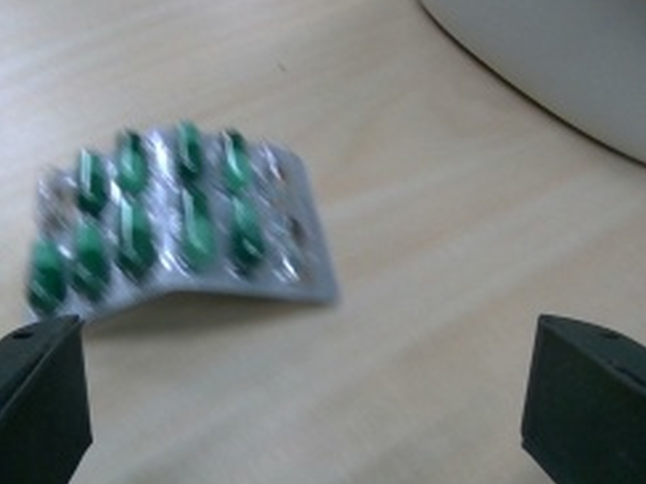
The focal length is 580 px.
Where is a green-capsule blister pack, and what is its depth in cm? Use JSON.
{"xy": [178, 212], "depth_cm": 14.2}
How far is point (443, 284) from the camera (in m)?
0.15
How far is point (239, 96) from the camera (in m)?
0.20
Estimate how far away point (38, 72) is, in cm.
20.6
